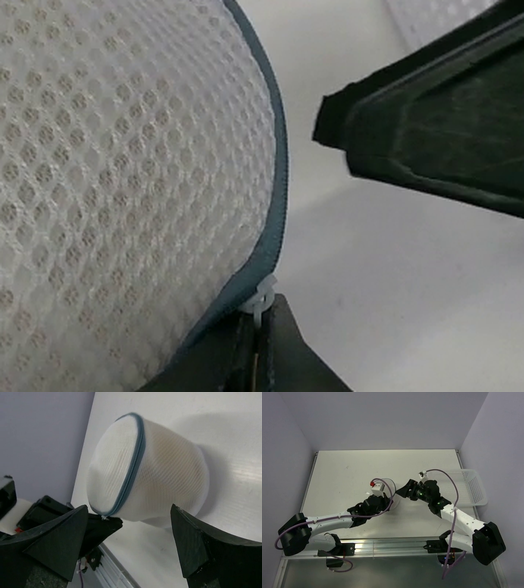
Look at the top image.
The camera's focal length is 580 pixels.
Prompt: Point <452, 342> is it farther from camera than point <131, 207>?
Response: Yes.

Prompt: When you look at this photo, can you tell me which of the two, point <230, 168> or point <37, 156>, is positioned farther away from the camera that took it?
Response: point <230, 168>

Prompt: Estimate the true distance between point <188, 169> and point <452, 342>. Use m. Digits only.
Response: 0.285

Prompt: depth of point <252, 147>
Use m. Digits only.
Response: 0.125

Prompt: How far away does point <175, 222> sit from the point where this was shot, in m? Digits only.
Response: 0.109

